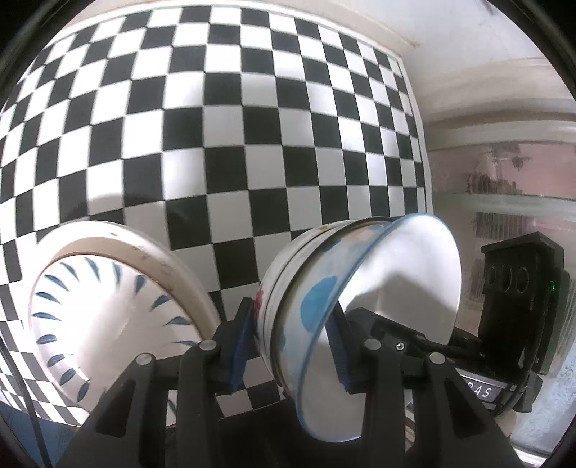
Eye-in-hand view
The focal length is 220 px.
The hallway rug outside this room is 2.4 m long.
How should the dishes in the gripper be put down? Lower them gently, then release slowly.
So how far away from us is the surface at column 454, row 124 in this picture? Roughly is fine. Roughly 28 cm from the viewpoint.
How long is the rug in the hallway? The hallway rug is 2.4 m long.
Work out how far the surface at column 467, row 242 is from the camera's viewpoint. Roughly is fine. Estimated at 34 cm.
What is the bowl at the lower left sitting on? A black and white checkered surface.
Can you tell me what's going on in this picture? A black gripper is holding a stack of bowls above a black and white checkered surface, with another patterned bowl at the lower left.
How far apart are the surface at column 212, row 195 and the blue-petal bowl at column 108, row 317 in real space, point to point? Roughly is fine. Best guess: 15 cm.
